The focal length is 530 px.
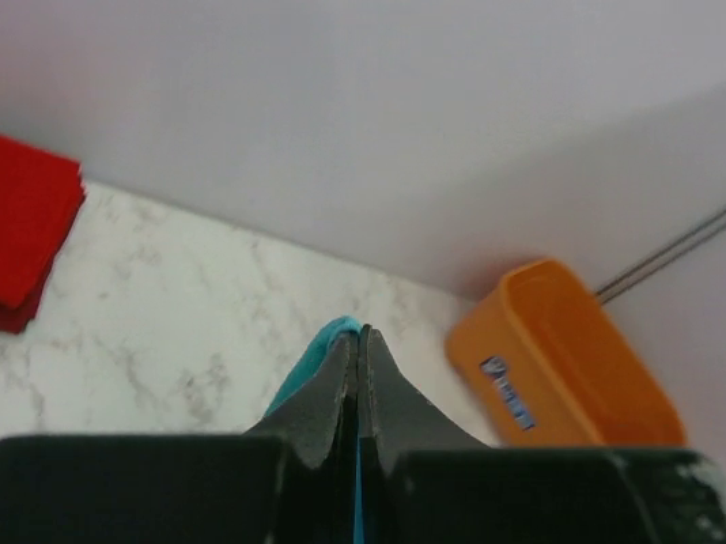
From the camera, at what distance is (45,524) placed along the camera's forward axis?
0.03 metres

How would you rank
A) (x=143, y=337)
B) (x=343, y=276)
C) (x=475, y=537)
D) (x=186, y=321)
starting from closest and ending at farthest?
(x=475, y=537)
(x=143, y=337)
(x=186, y=321)
(x=343, y=276)

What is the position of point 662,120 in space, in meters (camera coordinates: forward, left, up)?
(0.729, -0.413, 0.209)

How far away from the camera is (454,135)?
713 mm

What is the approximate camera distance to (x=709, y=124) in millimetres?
743

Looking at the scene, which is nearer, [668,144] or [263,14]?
[263,14]

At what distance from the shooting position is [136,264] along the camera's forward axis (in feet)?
2.20

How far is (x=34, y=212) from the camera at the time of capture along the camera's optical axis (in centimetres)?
55.5

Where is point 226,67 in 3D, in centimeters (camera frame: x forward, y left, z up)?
(60.0, 15.4, 23.1)

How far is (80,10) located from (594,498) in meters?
0.65

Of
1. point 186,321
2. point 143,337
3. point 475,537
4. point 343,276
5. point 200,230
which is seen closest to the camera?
point 475,537

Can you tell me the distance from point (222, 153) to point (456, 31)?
325 millimetres

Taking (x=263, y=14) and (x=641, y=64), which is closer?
(x=263, y=14)

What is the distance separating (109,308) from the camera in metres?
0.62

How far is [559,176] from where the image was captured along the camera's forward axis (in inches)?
31.25

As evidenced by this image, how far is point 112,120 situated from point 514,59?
0.49 m

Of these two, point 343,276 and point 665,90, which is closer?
point 665,90

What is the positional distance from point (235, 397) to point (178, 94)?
1.199 ft

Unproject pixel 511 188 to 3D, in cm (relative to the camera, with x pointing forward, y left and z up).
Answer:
(80.5, -22.5, 12.6)

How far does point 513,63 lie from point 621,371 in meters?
0.59

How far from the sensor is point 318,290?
2.704 feet

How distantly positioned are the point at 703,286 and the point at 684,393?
0.19 m

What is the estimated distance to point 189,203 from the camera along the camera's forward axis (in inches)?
29.87
